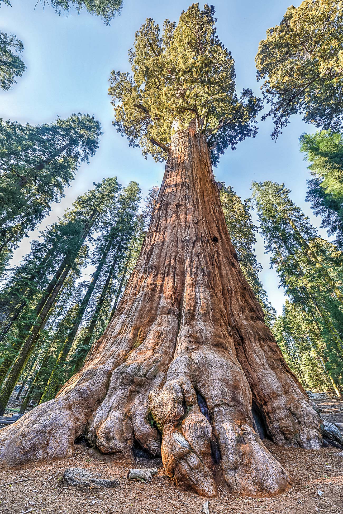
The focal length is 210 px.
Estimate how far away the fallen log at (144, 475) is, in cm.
185.6
